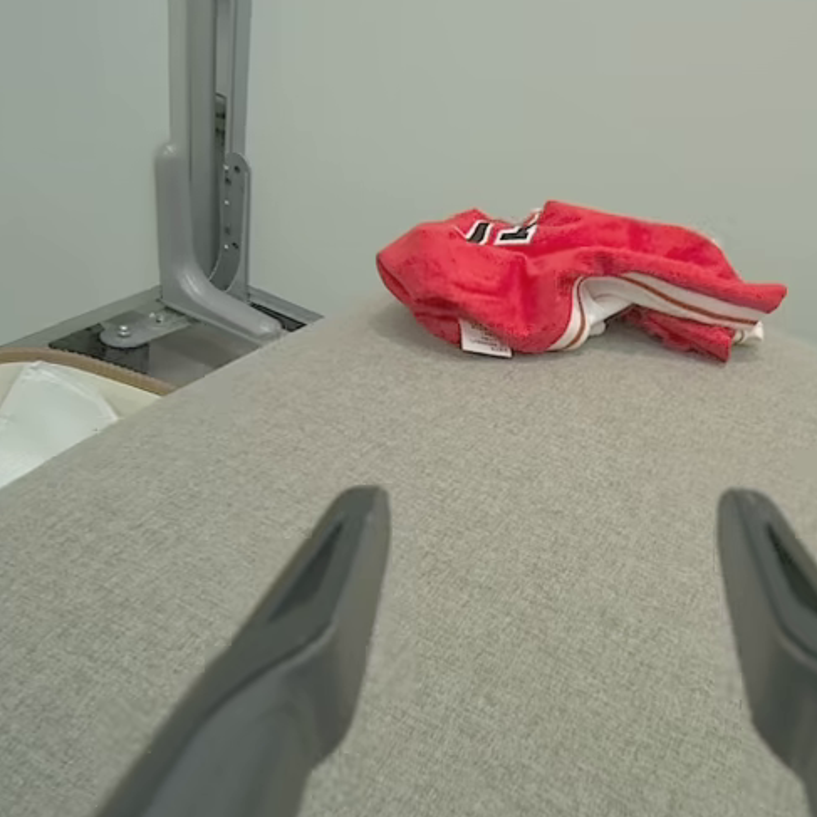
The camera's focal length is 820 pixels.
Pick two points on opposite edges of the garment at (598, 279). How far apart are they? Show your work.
Real size ≈ 21.9 cm
Opposite edges: (379, 273), (781, 285)
Size in the image = √((781 − 379)² + (285 − 273)²) = 402 px
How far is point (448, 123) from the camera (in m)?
0.859
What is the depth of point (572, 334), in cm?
41.5
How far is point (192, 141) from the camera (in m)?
0.904
